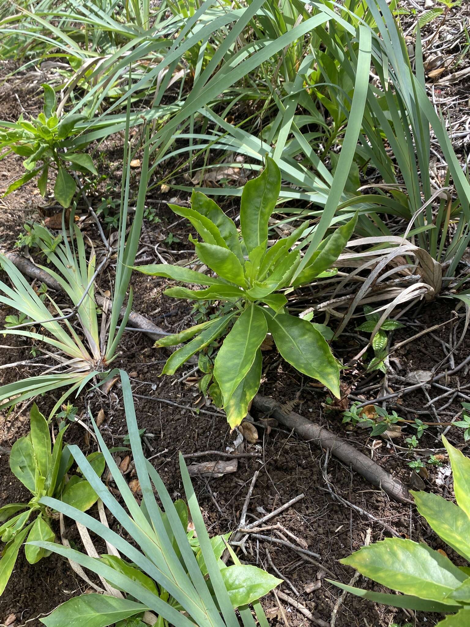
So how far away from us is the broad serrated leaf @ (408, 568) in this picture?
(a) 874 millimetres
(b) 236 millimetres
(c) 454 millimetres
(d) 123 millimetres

(c)

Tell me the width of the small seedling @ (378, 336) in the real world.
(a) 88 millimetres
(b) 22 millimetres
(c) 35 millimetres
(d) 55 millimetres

(d)

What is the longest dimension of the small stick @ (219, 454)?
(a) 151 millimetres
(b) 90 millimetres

(b)

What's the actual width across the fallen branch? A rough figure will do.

21 millimetres

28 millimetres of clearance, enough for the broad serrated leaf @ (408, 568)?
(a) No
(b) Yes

(a)

